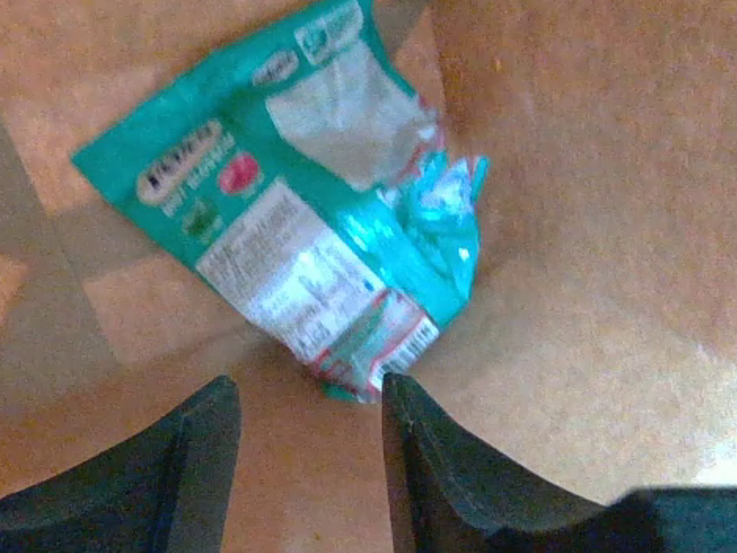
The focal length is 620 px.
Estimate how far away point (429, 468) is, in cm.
8.7
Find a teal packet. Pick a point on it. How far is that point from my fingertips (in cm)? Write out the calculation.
Where the fingertips would meet: pixel (308, 388), depth ≈ 14.9 cm
Teal packet: pixel (289, 170), depth ≈ 24.9 cm
Forward = object depth − fingertip depth = 24.9 − 14.9 = 10.0 cm
Right of the fingertips ≈ -1.3 cm
Down from the fingertips ≈ -7.5 cm
Straight-line distance = √(forward² + right² + down²) = √(10.0² + (-1.3)² + (-7.5)²) = 12.6 cm
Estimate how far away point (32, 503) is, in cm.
7.3
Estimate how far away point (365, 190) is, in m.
0.25
